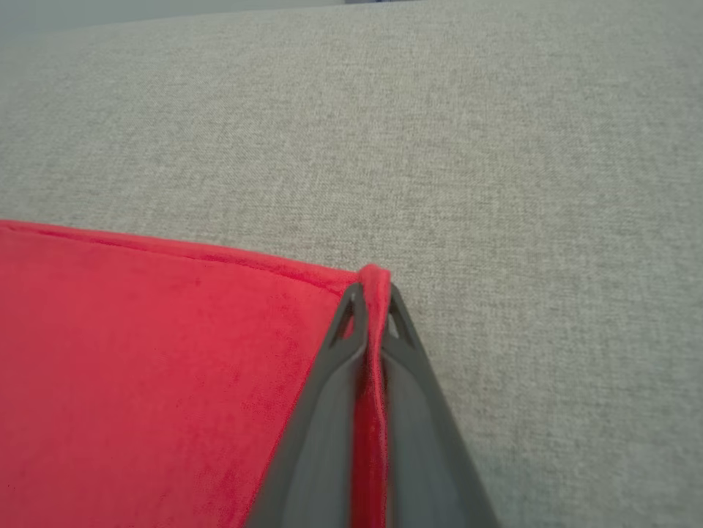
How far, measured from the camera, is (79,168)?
15.7cm

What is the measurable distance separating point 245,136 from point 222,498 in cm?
13.1

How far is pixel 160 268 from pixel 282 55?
0.408 feet

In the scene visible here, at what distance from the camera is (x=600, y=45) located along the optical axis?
0.531 ft

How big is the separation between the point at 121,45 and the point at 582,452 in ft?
0.943

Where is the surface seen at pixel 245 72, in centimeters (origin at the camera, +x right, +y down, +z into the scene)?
(-5.2, -9.5, 17.8)

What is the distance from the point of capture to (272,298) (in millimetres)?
117

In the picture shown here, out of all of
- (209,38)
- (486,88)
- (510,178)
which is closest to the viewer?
(510,178)

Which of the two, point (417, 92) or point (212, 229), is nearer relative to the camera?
point (212, 229)

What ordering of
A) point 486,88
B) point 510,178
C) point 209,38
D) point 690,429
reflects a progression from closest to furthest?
point 690,429
point 510,178
point 486,88
point 209,38

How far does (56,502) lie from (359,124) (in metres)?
0.160

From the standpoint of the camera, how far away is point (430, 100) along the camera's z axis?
0.153 metres

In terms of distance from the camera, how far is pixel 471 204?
12.7cm

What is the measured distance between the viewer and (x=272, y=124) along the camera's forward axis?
0.513 feet

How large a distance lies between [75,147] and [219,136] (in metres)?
0.071

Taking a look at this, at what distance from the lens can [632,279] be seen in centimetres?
10.9

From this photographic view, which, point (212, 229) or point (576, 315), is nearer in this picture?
point (576, 315)

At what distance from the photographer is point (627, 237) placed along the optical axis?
0.115m

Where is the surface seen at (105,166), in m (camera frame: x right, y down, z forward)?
(-0.106, -0.042, 0.156)

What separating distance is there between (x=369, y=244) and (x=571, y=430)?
0.078 metres

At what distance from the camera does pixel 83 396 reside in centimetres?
11.0

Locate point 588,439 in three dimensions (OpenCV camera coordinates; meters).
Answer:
(0.062, 0.046, 0.092)

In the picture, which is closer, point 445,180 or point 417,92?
point 445,180
